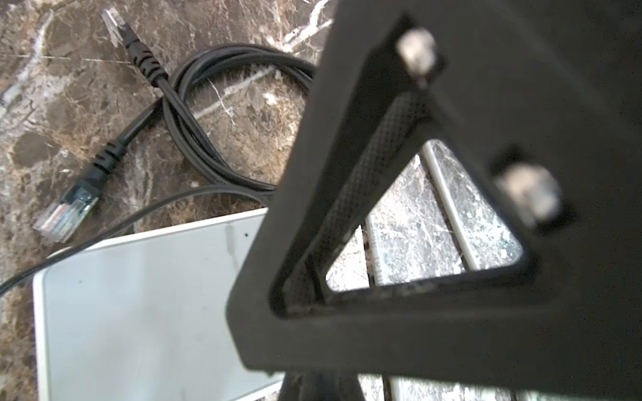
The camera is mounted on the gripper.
Determine the distance from the surface at 399,195 to the surface at 115,42. No need to be exact.
Roughly 18 centimeters
What's the camera's distance to the surface at 125,186? No need to be exact.
Roughly 15 centimeters
Distance, the surface at 125,186 to the surface at 210,224? No need to be exact.
Roughly 5 centimeters
What depth would a depth sensor at the camera report for the surface at 115,42? No need to be exact.
Roughly 17 centimeters
Which of the two, the surface at 302,379 or the surface at 399,195, is further from the camera?
The surface at 399,195
How far does the camera sit from the surface at 210,224? No need to be exact.
Roughly 14 centimeters
